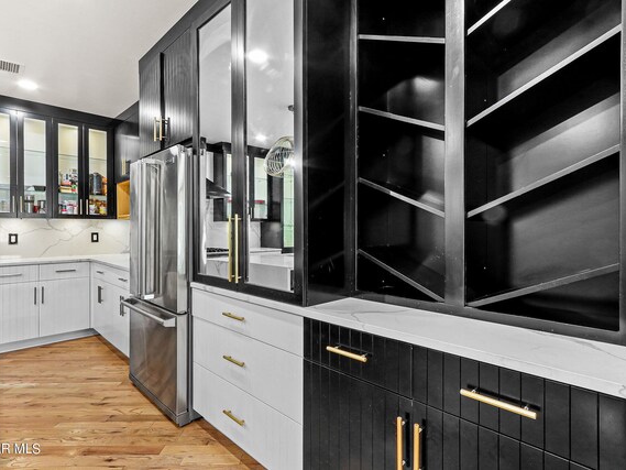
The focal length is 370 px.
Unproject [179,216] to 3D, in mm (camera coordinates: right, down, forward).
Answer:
(-795, -112, 2213)

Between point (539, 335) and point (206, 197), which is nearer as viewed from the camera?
point (539, 335)

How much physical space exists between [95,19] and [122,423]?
2.55 m

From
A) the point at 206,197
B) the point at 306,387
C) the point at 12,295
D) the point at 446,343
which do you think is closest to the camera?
the point at 446,343

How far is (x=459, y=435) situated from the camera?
101 centimetres

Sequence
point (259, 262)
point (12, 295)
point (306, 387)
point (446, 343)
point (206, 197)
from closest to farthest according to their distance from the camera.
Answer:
point (446, 343), point (306, 387), point (259, 262), point (206, 197), point (12, 295)

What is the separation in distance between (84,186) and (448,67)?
4218mm

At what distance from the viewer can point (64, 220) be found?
4343 mm

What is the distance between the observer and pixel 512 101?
1.25 meters

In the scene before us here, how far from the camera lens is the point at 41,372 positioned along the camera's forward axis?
312 centimetres

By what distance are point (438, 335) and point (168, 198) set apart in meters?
1.82

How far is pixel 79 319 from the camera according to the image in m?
3.99

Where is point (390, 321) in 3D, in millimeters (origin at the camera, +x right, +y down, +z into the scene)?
(265, 298, 1265)

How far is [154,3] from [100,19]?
0.43 metres

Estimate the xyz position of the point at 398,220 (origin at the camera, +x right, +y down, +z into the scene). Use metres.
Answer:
(0.39, -0.07, 1.68)

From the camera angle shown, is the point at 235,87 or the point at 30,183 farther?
the point at 30,183

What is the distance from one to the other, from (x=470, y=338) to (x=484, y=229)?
49cm

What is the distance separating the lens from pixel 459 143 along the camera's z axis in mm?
1322

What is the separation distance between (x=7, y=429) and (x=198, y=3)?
2.77 metres

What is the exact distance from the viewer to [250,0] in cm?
179

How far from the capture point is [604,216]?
115cm

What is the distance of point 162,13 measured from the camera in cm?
232

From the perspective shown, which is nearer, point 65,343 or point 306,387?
point 306,387
